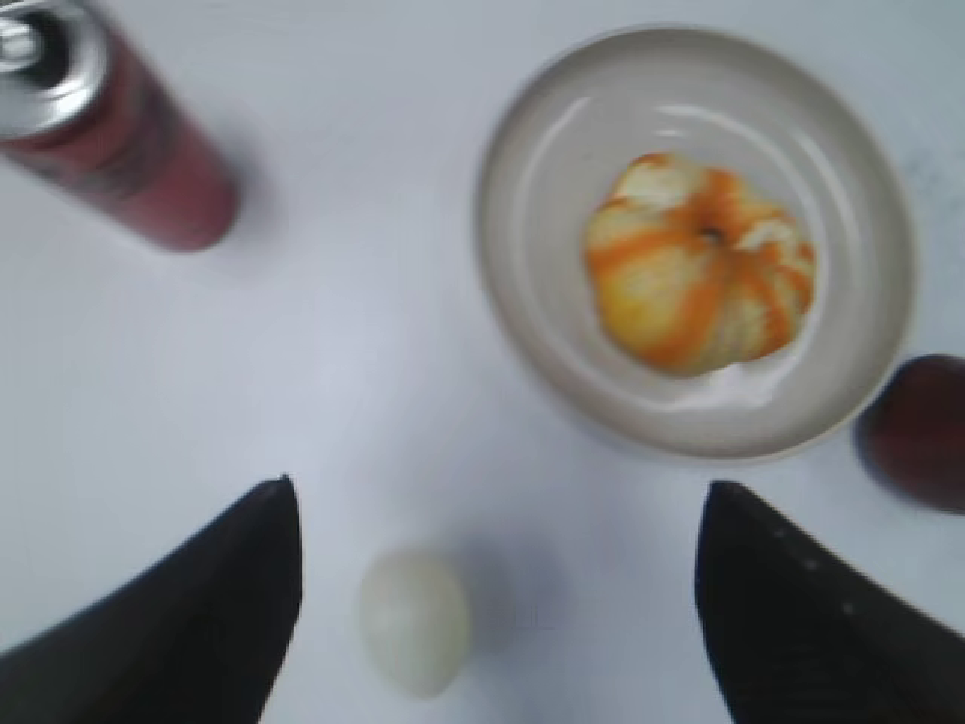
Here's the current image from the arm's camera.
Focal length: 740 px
Operator: What's the planar correction from the current tool axis to the plate at [520, 227]? In centimetres, please. Answer in JSON. Use signs: + is left and down.
Robot: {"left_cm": -1.2, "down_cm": -0.1}
Operator: The plate at [520, 227] is how far from the camera? In centimetres, please. Answer in JSON.
Robot: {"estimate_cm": 34.9}
